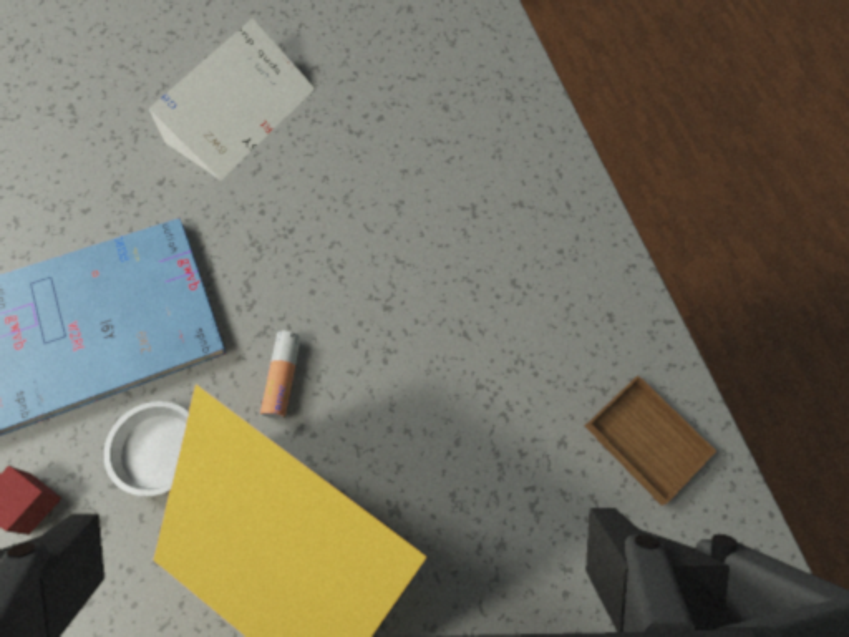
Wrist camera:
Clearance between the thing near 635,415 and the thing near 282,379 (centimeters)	23
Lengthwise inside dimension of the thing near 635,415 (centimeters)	8
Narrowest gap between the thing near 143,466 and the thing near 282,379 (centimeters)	4
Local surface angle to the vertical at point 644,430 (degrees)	90
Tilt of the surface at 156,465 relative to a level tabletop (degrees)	0
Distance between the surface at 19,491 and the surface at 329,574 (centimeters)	23
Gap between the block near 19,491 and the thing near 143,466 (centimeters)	4
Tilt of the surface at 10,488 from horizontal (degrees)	0
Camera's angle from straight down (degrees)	23
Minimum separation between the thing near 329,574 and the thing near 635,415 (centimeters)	17
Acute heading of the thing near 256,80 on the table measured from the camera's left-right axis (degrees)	55
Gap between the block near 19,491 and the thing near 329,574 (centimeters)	8
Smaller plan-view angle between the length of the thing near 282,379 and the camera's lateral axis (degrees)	84
